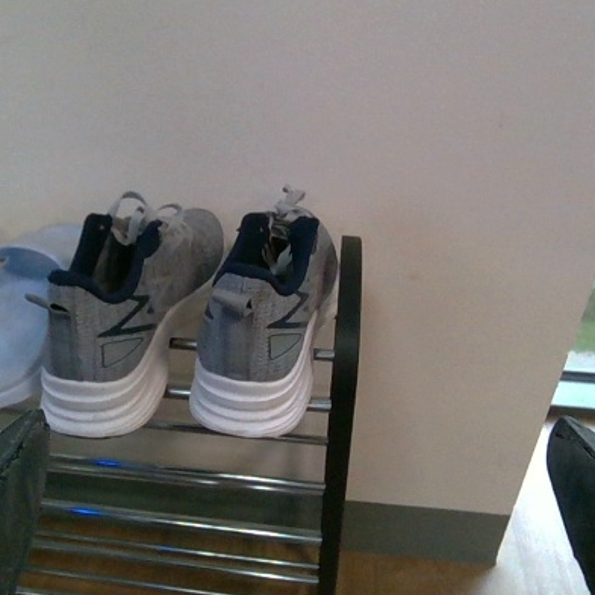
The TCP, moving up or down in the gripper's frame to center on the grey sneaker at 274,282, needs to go 13 cm down.
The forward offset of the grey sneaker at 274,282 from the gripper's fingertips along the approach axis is 29 cm.
